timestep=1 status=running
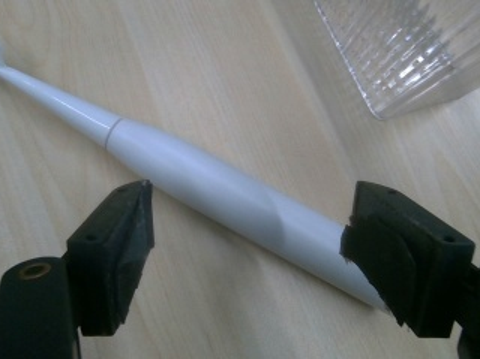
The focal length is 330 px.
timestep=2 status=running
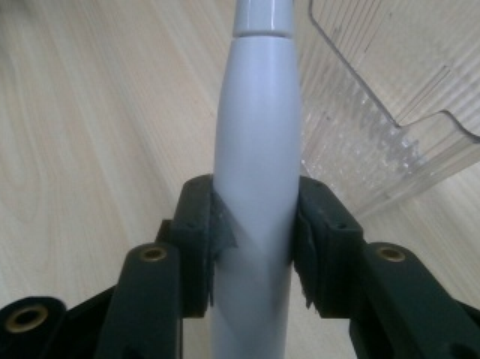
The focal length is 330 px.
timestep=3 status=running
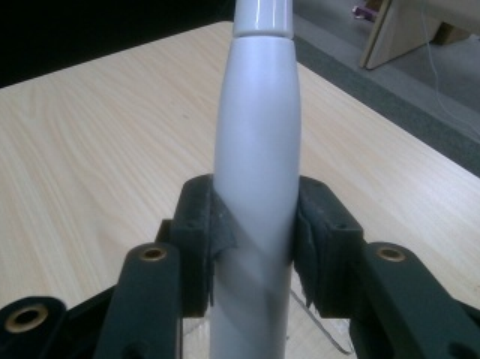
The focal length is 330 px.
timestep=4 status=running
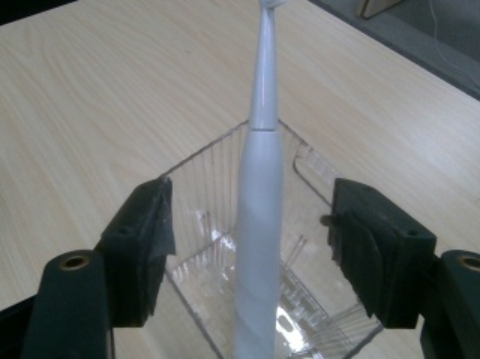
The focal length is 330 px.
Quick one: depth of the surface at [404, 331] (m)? Estimated at 0.23 m.
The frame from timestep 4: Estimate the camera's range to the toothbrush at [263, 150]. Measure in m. About 0.16 m.
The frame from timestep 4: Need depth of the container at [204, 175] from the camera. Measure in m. I'd estimate 0.18 m.
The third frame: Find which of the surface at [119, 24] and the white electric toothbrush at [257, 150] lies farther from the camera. The surface at [119, 24] sits farther back.
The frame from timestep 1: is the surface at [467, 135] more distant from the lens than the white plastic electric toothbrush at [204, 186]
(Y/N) Y.
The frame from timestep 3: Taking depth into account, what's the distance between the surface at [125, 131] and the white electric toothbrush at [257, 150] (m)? Best guess: 0.32 m.
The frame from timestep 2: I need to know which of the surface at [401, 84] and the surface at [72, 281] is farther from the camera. Farther: the surface at [401, 84]
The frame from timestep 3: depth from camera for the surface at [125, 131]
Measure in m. The camera is 0.37 m from the surface at [125, 131].
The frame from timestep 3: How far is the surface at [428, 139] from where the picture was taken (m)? It's roughly 1.23 m from the lens.
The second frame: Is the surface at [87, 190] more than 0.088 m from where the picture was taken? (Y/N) Y.
